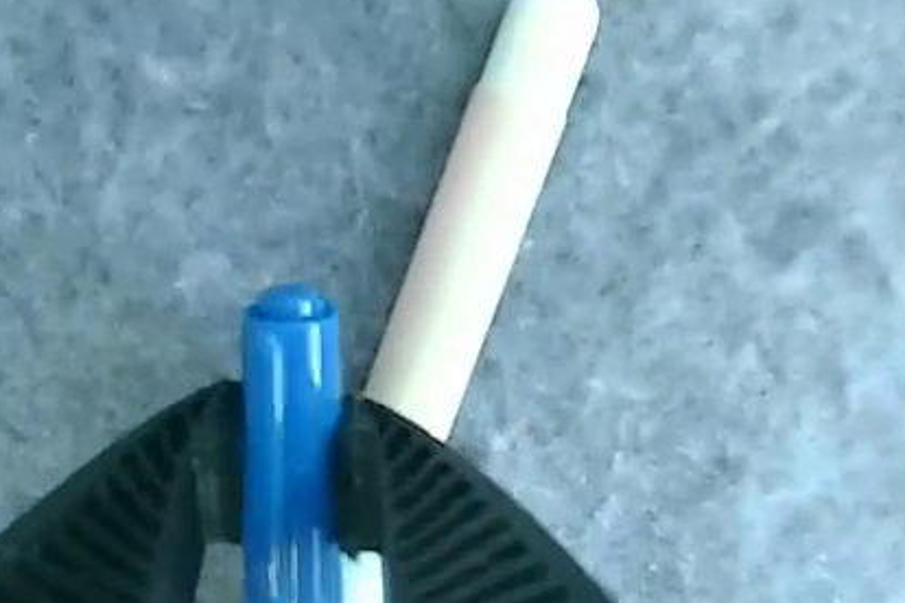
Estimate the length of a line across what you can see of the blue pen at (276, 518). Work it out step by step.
Physical span ≈ 1.1 cm
Edges: (243, 518), (335, 518)
Apparent span = 335 − 243 = 92 px
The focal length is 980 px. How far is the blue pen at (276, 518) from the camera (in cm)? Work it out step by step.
Depth = focal length × physical span / apparent span = 980 × 1.1 / 92 = 11.7 cm
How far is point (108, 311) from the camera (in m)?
0.13
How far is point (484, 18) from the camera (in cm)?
12.8
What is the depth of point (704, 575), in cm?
14.0
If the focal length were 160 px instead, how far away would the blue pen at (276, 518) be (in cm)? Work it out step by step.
Depth = focal length × physical span / apparent span = 160 × 1.1 / 92 = 1.9 cm
